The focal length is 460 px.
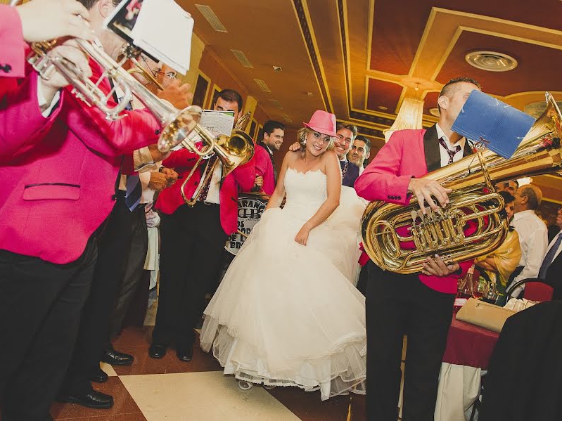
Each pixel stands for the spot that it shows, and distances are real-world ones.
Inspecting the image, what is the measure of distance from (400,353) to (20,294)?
167cm

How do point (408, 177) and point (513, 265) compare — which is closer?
point (408, 177)

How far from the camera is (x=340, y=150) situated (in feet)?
15.9

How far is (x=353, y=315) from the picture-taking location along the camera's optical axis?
3064 mm

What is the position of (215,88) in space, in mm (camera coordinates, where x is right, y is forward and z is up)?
(-1484, 10319, 2759)

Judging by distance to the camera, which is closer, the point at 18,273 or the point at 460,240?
the point at 18,273

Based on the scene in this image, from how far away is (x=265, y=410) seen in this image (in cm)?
279

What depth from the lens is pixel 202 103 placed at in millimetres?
9682

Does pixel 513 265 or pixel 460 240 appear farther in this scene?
pixel 513 265

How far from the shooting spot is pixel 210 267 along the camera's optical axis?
3.45m

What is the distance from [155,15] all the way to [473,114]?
1331mm

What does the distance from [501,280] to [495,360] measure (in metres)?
1.61

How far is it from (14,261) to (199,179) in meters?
2.06

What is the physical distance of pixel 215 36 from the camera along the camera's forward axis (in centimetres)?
870

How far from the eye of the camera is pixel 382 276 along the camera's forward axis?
225cm

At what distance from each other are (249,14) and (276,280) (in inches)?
217

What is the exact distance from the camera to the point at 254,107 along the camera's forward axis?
46.1 ft

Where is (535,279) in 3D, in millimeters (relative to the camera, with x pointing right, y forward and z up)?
(1812, 3281, -491)

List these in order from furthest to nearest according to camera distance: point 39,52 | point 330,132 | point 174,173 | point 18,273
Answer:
point 330,132 > point 174,173 > point 18,273 > point 39,52

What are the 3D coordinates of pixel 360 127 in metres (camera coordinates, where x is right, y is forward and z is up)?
(2.55, 14.72, 2.67)

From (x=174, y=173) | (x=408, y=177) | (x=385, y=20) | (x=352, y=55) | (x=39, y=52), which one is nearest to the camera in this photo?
(x=39, y=52)

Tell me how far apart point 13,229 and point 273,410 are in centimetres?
202

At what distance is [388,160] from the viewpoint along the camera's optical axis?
2303 millimetres
